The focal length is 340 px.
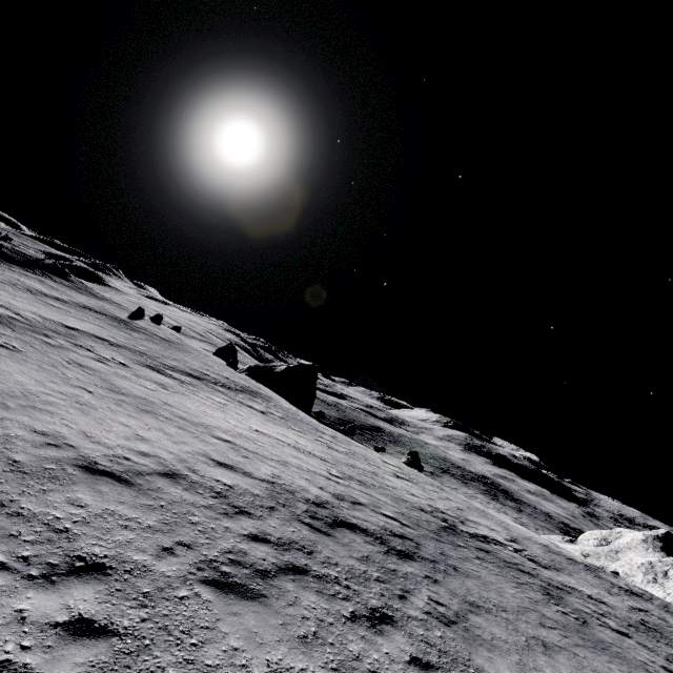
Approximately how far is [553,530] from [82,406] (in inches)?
3169

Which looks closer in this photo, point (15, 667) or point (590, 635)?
point (15, 667)

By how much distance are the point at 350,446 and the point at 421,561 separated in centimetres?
1499

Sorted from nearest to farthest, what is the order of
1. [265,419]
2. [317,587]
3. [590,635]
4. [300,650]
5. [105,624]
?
[105,624] → [300,650] → [317,587] → [590,635] → [265,419]

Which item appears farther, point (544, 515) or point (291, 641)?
point (544, 515)

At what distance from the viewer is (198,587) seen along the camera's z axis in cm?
573

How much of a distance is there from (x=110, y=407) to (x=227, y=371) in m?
24.5

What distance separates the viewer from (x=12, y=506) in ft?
18.3

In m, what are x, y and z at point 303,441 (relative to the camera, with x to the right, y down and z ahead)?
(-2.03, 6.40, 20.58)

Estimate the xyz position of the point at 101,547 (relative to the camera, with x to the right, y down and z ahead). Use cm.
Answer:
(-392, 351, 561)

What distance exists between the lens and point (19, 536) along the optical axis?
509cm

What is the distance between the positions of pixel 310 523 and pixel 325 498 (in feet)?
8.73

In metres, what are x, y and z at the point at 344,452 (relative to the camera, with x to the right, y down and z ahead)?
(0.53, 7.80, 22.58)

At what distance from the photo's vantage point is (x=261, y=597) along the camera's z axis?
243 inches

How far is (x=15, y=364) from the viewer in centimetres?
1162

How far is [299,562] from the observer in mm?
7836

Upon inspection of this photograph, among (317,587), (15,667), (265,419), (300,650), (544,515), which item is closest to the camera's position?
(15,667)

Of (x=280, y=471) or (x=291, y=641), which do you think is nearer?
(x=291, y=641)

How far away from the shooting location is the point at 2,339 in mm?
13602

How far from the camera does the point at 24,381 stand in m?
10.6

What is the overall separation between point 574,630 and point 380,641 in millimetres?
9396

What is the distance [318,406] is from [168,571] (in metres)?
75.2

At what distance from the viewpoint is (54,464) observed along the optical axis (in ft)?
23.6
